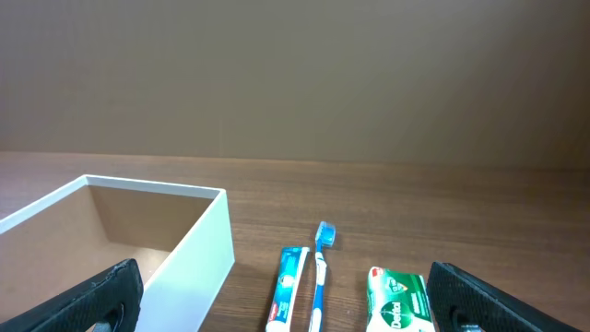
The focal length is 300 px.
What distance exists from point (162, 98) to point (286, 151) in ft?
0.901

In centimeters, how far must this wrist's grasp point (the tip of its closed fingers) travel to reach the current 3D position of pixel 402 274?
25.8

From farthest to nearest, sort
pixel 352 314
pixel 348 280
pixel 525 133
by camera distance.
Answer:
pixel 525 133 → pixel 348 280 → pixel 352 314

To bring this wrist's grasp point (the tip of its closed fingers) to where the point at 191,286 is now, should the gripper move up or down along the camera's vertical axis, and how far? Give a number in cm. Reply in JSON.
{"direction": "down", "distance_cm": 7.1}

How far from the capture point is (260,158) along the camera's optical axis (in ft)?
2.123

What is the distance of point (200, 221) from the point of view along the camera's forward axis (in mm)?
267

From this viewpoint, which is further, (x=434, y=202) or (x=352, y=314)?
(x=434, y=202)

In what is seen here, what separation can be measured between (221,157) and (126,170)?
19.2 cm

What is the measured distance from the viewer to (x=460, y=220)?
43.7 cm

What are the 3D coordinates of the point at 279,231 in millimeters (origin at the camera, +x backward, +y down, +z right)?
(-419, 94, -17)

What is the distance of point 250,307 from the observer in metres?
0.307

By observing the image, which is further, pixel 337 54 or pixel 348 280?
pixel 337 54

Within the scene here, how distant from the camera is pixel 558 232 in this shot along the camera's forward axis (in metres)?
0.408

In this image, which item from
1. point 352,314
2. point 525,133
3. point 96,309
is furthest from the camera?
point 525,133

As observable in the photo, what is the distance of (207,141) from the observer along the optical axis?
642mm

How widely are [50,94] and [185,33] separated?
344mm

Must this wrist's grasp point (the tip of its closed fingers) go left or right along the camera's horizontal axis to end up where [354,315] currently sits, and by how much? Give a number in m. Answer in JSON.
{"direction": "right", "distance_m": 0.062}

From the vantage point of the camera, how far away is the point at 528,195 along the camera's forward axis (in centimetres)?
49.9

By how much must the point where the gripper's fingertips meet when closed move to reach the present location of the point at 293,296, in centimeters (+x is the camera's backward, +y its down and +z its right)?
(-20.0, 9.5, 0.2)

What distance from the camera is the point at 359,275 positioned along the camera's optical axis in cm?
34.5

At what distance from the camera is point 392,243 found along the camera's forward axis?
1.294 feet

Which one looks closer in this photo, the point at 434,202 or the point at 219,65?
the point at 434,202

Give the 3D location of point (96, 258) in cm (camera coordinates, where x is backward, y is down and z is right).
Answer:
(-37.0, 11.7, -24.4)

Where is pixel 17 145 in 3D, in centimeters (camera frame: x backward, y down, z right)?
(-70.0, -4.6, -64.8)

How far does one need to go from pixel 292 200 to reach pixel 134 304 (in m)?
0.407

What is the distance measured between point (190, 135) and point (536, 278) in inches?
24.12

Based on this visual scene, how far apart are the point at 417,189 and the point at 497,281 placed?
0.208 meters
